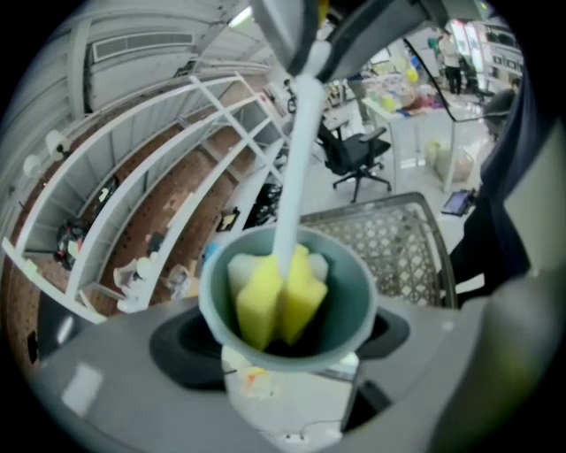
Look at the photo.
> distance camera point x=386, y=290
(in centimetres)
31.4cm
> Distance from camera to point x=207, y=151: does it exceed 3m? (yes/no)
no
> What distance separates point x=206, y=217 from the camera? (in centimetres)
144.6cm
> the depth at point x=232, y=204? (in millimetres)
1469mm
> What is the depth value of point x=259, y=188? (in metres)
1.378m
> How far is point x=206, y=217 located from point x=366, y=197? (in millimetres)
1806mm
